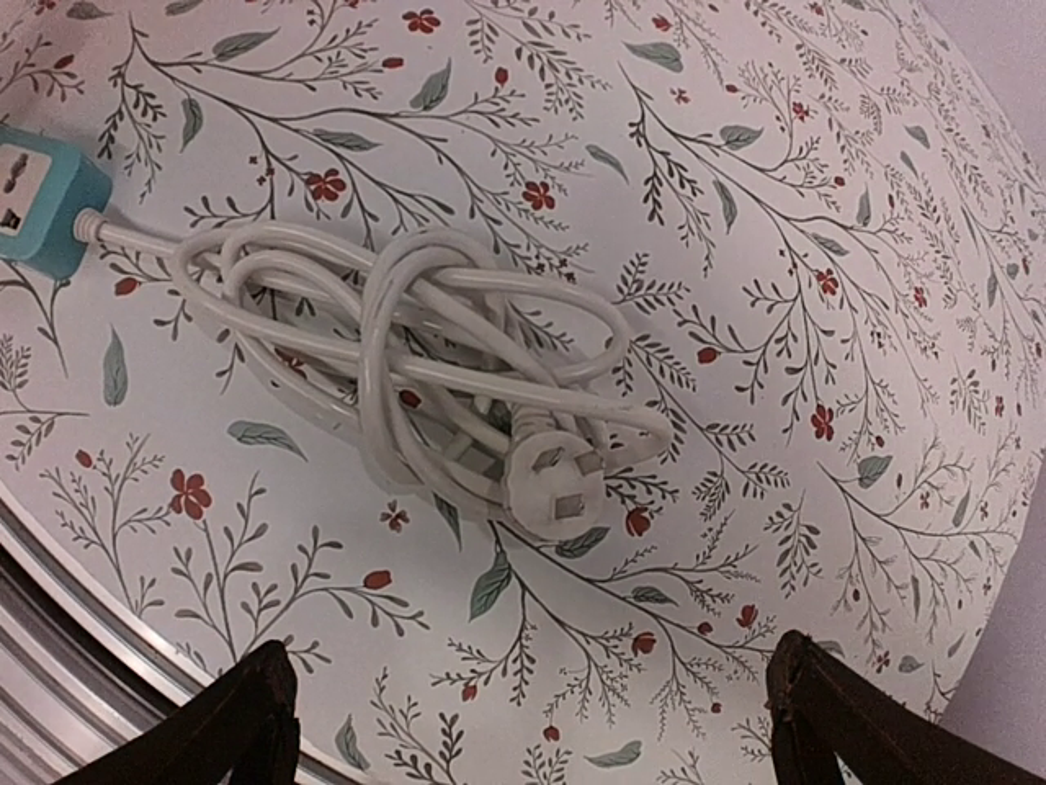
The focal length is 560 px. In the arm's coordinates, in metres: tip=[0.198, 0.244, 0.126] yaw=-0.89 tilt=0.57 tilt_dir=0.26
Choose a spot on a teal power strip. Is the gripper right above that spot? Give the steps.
Teal power strip: at (59, 175)
Where the gripper would land: (453, 553)
Error right in the picture ≈ -0.155 m
Error up in the picture ≈ 0.140 m
Picture right, in the arm's axes = (cos(yaw), sin(yaw)) = (cos(-0.89), sin(-0.89)) = (0.629, -0.777)
Picture up, in the arm's axes = (-sin(yaw), cos(yaw)) = (0.777, 0.629)
Move = error right × picture right + error up × picture up = -0.155 × (0.629, -0.777) + 0.140 × (0.777, 0.629) = (0.011, 0.208) m
New position = tip + move = (0.198, 0.244) + (0.011, 0.208) = (0.209, 0.452) m
Distance to move = √(0.011² + 0.208²) = 0.208 m
Lined up (within 0.02 m)? 0.208 ≥ 0.02, so no
